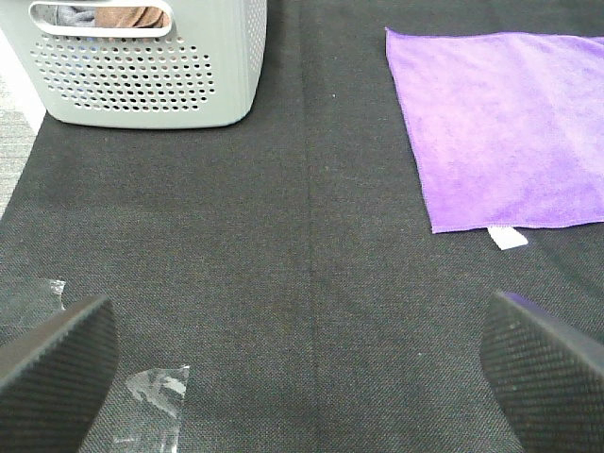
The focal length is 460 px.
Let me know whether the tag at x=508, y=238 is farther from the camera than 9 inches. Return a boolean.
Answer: True
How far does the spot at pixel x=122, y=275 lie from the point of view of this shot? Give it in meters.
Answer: 0.376 meters
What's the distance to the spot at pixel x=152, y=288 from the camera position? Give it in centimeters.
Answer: 36.9 centimeters
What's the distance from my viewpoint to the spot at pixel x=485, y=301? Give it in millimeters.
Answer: 365 millimeters
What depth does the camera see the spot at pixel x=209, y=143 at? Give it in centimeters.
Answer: 47.2 centimeters
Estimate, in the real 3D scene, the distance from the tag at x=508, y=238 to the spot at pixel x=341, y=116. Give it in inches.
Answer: 8.2 inches
